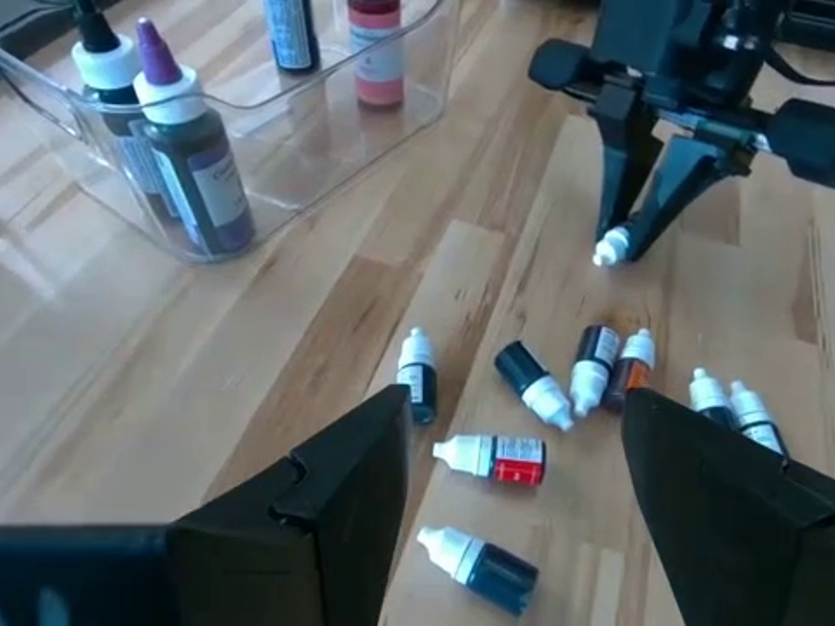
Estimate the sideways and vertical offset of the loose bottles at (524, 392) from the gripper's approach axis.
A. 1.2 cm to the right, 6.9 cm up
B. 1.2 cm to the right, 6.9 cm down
B.
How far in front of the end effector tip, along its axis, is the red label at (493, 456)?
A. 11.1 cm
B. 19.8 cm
A.
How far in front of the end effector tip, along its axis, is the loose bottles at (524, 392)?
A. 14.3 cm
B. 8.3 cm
A.
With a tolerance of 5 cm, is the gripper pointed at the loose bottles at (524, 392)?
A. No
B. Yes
A.
